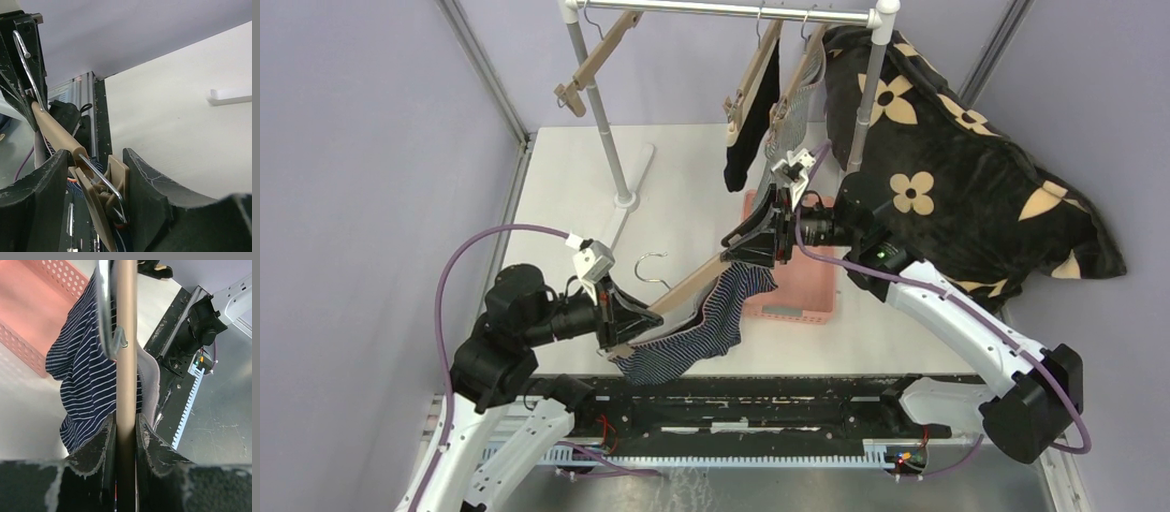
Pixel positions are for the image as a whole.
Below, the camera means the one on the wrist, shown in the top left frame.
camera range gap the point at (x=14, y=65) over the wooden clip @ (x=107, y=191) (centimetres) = 9.9
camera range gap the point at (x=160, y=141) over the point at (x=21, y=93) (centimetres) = 29.4
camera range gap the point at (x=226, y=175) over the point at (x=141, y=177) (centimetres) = 35.3
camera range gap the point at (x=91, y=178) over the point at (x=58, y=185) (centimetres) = 4.9
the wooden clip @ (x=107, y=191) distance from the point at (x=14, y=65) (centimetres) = 18.6
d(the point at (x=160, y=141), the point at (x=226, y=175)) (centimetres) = 15.2
